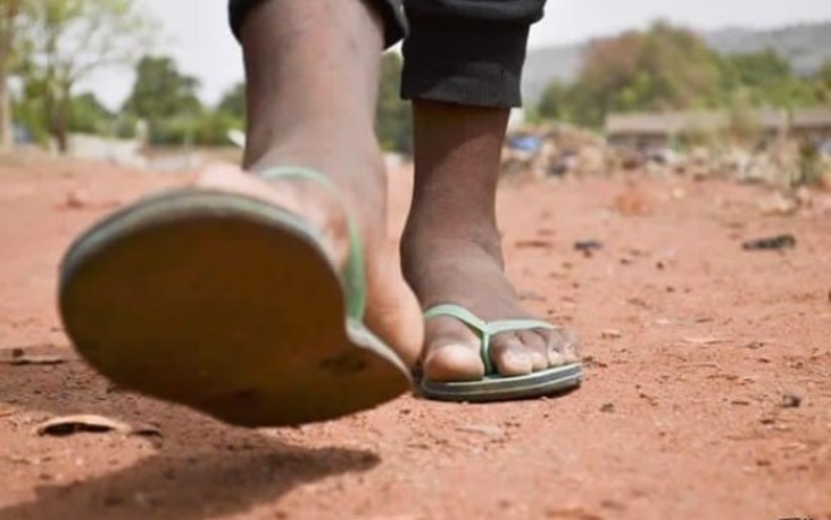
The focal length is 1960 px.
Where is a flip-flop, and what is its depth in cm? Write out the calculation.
Pixel: (226, 310)
Opposite edges: (65, 259), (404, 366)
Size in pixels = sqrt((404 - 65)**2 + (366 - 259)**2) = 355 px
Real size ~ 13.6 cm
Depth = focal length * real size / size in pixels = 1960 * 13.6 / 355 = 75.1 cm
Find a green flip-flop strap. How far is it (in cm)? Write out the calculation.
Pixel: (355, 243)
Opposite edges: (298, 167), (362, 320)
Size in pixels = sqrt((362 - 298)**2 + (320 - 167)**2) = 166 px
Real size ~ 6.8 cm
Depth = focal length * real size / size in pixels = 1960 * 6.8 / 166 = 80.3 cm
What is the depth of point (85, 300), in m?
0.743
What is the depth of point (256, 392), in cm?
79.3
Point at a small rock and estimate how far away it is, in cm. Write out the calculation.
Pixel: (770, 243)
Opposite edges: (742, 246), (794, 240)
Size in pixels = sqrt((794 - 742)**2 + (246 - 240)**2) = 52 px
Real size ~ 5.6 cm
Depth = focal length * real size / size in pixels = 1960 * 5.6 / 52 = 211.1 cm
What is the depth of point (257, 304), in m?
0.750
